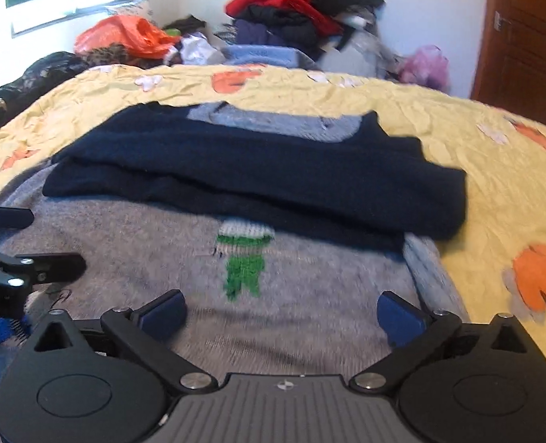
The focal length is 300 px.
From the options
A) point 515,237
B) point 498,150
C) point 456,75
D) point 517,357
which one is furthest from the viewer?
point 456,75

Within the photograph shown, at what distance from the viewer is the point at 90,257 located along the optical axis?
0.161m

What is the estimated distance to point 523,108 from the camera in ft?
4.775

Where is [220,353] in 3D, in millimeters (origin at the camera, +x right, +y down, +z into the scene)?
(-23, 57, 119)

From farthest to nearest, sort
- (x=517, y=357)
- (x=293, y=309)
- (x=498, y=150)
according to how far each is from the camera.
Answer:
(x=498, y=150) > (x=293, y=309) > (x=517, y=357)

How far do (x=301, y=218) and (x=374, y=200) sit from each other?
48 mm

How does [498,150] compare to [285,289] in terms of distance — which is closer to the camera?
[285,289]

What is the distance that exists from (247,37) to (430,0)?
4.388 ft

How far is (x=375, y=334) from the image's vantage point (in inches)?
4.91

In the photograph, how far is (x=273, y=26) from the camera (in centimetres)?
133.3

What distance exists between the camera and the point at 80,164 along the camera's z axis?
0.232 metres

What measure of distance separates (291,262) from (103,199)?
15.6 centimetres

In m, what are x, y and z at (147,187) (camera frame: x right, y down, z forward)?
(-0.094, -0.026, 0.208)

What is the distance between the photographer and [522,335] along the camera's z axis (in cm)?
6.0

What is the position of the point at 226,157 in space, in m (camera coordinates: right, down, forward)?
(-0.036, -0.050, 0.227)

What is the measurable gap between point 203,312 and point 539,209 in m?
0.303

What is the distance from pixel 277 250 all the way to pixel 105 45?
99.3 centimetres

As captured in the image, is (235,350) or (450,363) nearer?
(450,363)

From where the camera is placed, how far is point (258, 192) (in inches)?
7.67

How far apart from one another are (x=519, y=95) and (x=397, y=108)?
2.034 meters

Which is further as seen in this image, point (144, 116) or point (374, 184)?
point (144, 116)

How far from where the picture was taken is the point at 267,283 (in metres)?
0.149

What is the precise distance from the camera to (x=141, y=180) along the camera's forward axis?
213mm
